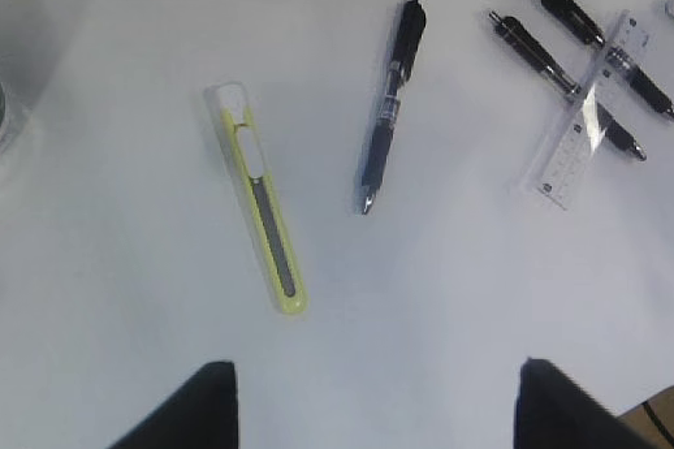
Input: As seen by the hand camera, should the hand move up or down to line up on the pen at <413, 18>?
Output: up
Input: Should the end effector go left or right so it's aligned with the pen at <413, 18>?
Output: right
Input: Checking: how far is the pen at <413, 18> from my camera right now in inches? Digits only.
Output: 15.6
